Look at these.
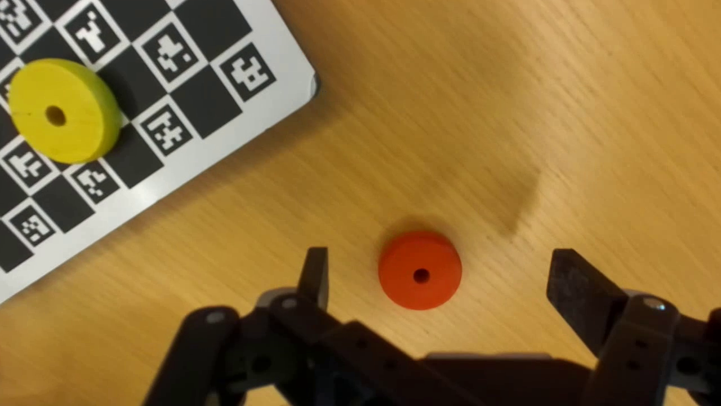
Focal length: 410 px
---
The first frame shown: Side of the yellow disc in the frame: left.
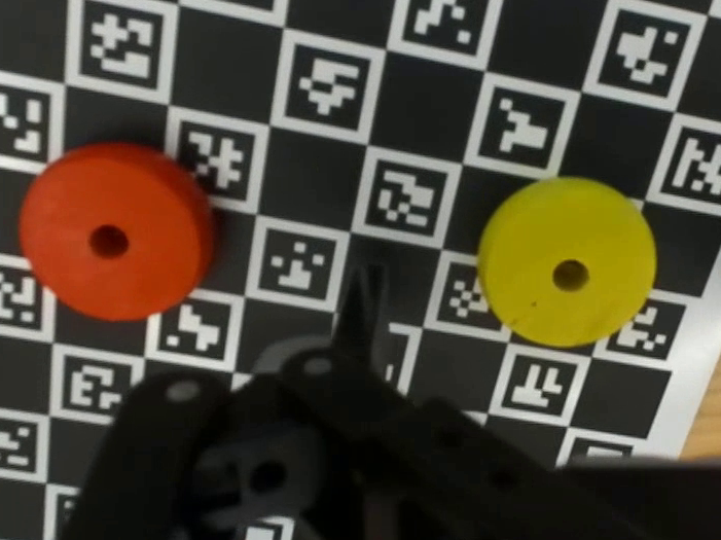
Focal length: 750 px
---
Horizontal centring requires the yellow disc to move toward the left.
